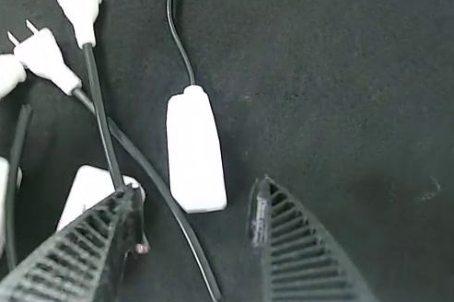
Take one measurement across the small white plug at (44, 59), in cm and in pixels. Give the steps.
Real size ≈ 1.9 cm
Opposite edges: (30, 69), (60, 49)
Size in pixels = √((60 − 30)² + (69 − 49)²) = 36 px
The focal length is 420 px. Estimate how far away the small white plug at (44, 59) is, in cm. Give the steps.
Distance from the camera = focal length × real size / size in pixels = 420 × 1.9 / 36 = 22.2 cm
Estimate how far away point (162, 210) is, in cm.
19.6
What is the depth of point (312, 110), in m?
0.20
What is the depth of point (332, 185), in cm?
18.5
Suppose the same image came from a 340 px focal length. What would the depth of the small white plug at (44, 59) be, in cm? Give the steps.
Distance from the camera = focal length × real size / size in pixels = 340 × 1.9 / 36 = 17.9 cm
